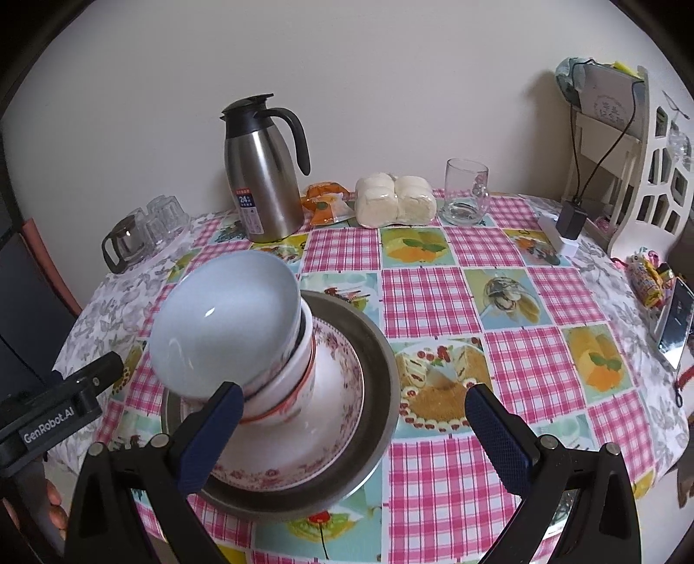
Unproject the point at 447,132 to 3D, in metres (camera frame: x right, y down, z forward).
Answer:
(0.222, -0.402, 0.496)

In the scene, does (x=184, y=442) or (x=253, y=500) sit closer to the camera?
(x=184, y=442)

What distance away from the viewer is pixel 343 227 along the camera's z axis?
0.486 metres

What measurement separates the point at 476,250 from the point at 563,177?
50.2 centimetres

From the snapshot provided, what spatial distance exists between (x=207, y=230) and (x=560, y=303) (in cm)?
73.2

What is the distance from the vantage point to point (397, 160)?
0.554 meters

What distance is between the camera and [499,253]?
39.4 cm

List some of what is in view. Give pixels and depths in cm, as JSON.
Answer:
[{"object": "pale blue bowl", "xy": [226, 321], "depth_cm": 18.6}, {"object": "floral-rimmed plate", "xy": [334, 417], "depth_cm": 21.8}, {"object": "steel basin", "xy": [382, 347], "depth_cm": 23.3}]

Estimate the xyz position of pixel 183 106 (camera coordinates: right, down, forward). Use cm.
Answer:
(-42.0, -49.7, 42.5)

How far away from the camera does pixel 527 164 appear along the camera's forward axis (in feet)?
1.701

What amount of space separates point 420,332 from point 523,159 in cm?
58.6

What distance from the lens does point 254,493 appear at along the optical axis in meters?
0.157

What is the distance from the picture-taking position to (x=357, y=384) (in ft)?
0.718

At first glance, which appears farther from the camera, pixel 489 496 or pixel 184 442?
pixel 489 496

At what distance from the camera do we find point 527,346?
0.913 ft

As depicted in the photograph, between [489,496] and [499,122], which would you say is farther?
[499,122]

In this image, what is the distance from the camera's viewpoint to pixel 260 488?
159 mm

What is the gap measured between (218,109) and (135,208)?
438mm
